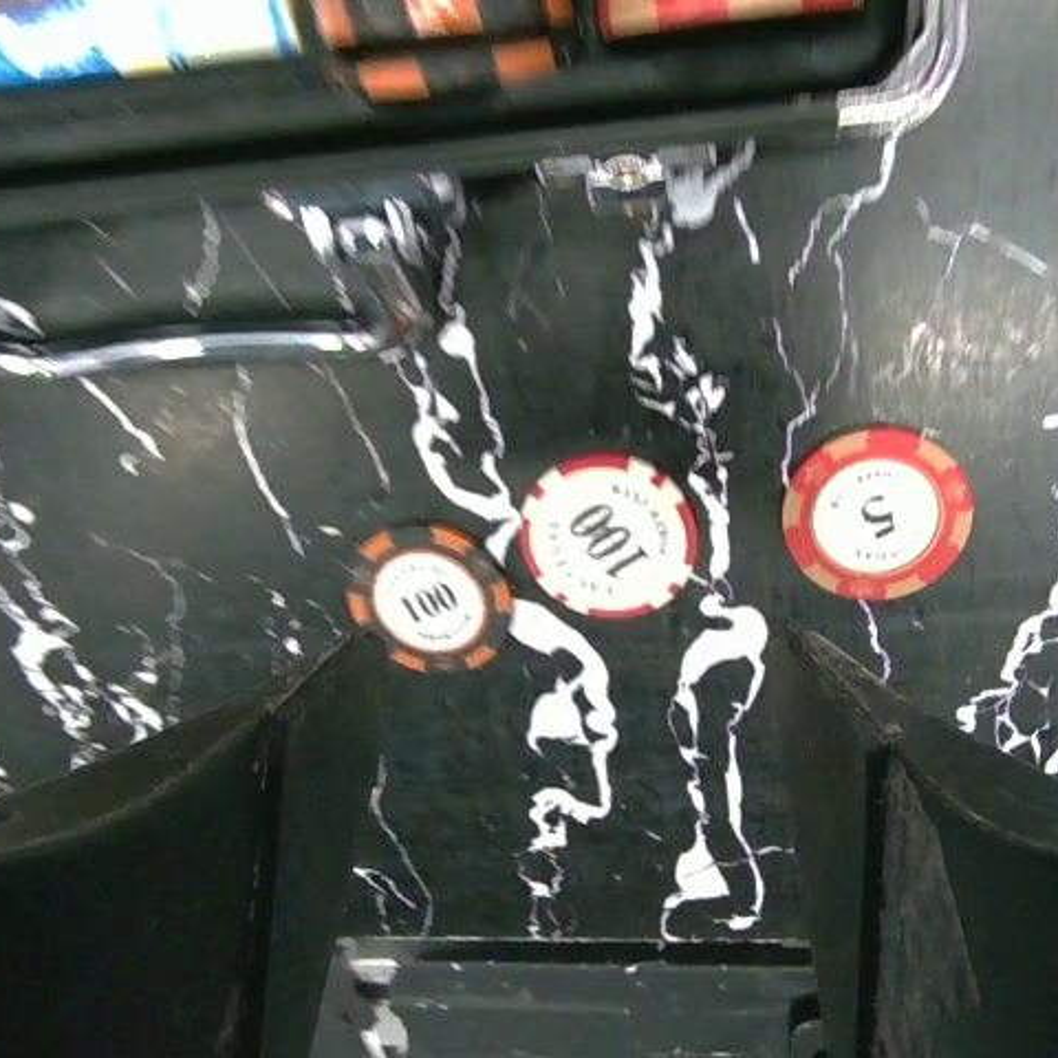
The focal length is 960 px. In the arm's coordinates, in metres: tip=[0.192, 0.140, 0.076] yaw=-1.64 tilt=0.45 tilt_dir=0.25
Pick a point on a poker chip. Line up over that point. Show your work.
Poker chip: pixel (880, 497)
Where the gripper would land: (631, 488)
Offset right in the picture ≈ 0.053 m
Offset up in the picture ≈ 0.002 m
Picture right, in the arm's axes = (cos(yaw), sin(yaw)) = (cos(-1.64), sin(-1.64)) = (-0.069, -0.998)
Picture up, in the arm's axes = (-sin(yaw), cos(yaw)) = (0.998, -0.069)
Move = offset right * picture right + offset up * picture up = 0.053 * (-0.069, -0.998) + 0.002 * (0.998, -0.069) = (-0.002, -0.053) m
Goal = tip + move = (0.192, 0.140) + (-0.002, -0.053) = (0.190, 0.087) m
Distance to move = sqrt((-0.002)^2 + (-0.053)^2) = 0.053 m
Lined up before moving (within 0.02 m)? 0.053 >= 0.02, so no
